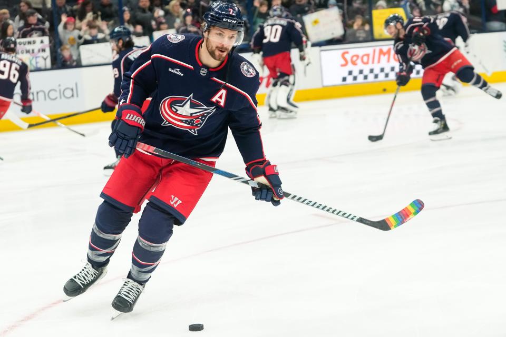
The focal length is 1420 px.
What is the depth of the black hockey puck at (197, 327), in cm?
456.6
